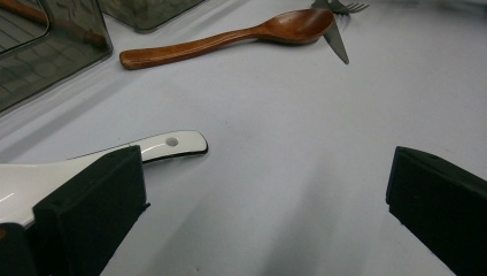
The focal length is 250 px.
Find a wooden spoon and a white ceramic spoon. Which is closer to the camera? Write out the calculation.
Wooden spoon: pixel (296, 27), depth ≈ 21.0 cm
White ceramic spoon: pixel (29, 181), depth ≈ 11.2 cm
Depths: 11.2 < 21.0
Closer: white ceramic spoon
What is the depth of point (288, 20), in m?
0.21
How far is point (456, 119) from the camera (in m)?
0.19
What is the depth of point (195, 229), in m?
0.12
